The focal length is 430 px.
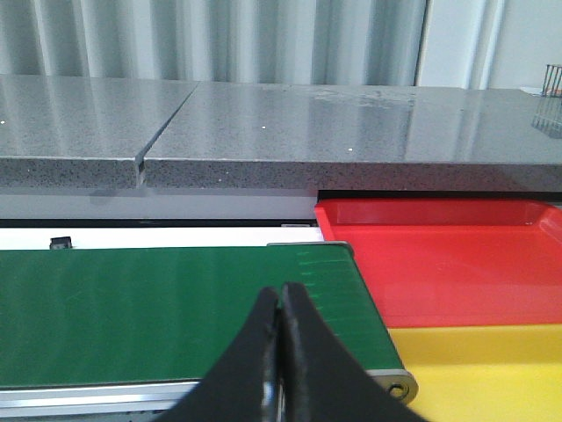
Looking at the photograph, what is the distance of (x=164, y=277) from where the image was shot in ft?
1.110

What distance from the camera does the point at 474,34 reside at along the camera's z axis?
3.515 ft

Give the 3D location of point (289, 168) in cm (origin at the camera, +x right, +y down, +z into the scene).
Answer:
(1.3, -4.0, 53.2)

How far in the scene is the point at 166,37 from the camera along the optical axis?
1.087 meters

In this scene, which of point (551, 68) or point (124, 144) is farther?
point (551, 68)

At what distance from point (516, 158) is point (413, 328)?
13.34 inches

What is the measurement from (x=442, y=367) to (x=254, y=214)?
0.299m

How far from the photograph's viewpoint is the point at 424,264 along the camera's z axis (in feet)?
1.623

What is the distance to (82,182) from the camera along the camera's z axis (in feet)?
1.697

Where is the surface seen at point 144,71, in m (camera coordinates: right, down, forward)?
(-0.338, -0.325, 1.097)

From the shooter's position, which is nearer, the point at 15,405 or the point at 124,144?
the point at 15,405

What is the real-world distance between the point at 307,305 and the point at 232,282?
24.3 cm

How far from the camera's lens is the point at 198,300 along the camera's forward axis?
1.032ft

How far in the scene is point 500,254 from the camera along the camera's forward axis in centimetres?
51.8

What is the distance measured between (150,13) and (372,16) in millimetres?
533

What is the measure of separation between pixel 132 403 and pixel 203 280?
0.109 meters

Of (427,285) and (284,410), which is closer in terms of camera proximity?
(284,410)

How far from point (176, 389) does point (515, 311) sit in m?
0.332

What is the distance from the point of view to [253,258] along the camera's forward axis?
14.50 inches

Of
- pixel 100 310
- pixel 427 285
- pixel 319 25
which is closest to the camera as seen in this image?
pixel 100 310

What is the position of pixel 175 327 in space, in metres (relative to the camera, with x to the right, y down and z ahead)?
(-0.068, 0.084, 0.287)

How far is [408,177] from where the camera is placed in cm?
54.5

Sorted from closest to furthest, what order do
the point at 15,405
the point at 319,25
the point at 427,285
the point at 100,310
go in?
the point at 15,405 → the point at 100,310 → the point at 427,285 → the point at 319,25
